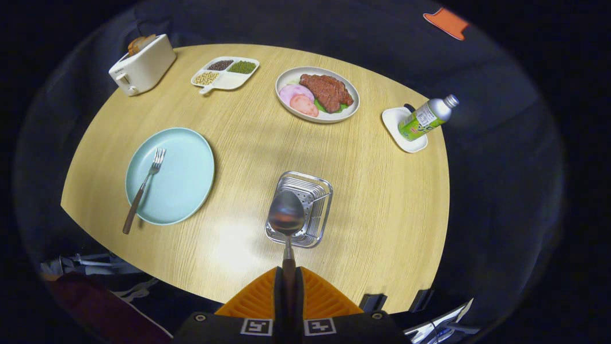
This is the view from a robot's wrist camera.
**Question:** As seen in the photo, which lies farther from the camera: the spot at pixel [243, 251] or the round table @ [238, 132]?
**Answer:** round table @ [238, 132]

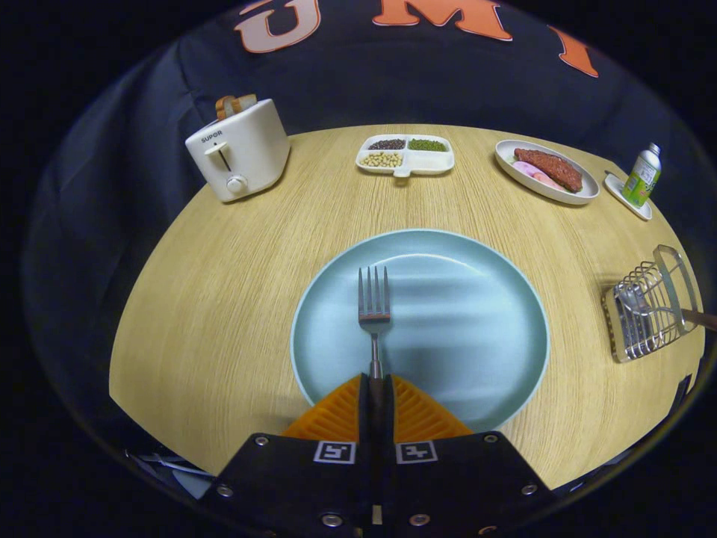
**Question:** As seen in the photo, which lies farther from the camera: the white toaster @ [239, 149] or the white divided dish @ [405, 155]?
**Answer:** white divided dish

